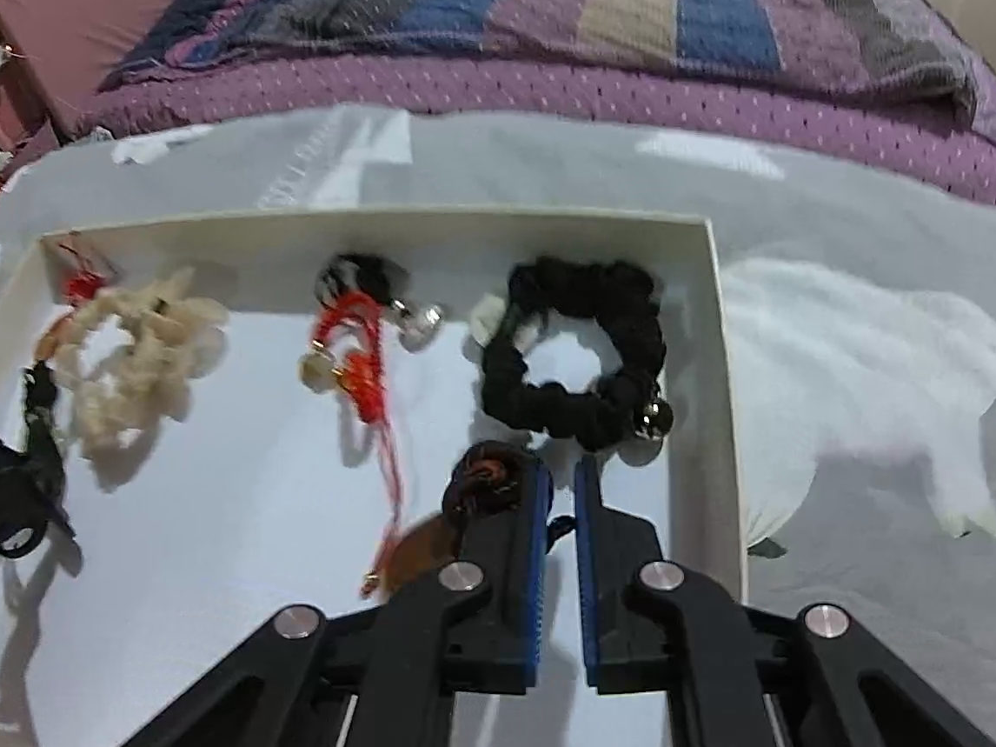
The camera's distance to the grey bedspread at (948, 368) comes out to 0.17 m.
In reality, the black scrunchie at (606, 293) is 0.06 m wide.
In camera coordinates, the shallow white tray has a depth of 0.15 m.
